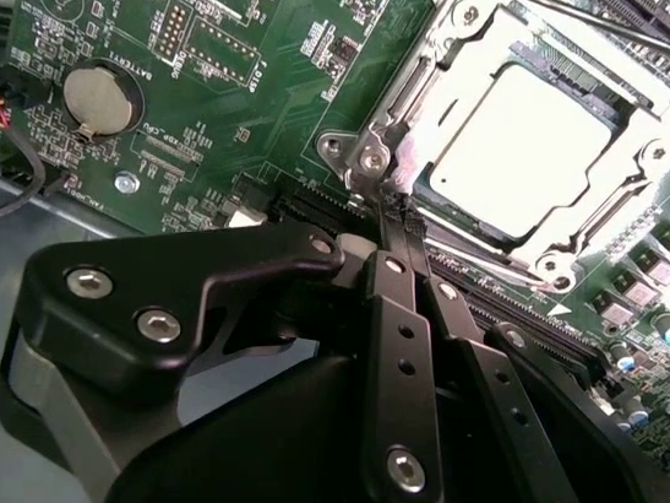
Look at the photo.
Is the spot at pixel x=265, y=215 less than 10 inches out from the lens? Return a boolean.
true
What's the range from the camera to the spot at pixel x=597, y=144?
5.4 inches
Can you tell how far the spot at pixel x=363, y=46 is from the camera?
5.4 inches
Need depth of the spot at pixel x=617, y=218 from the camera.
5.9 inches
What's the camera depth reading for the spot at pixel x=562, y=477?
2.8 inches
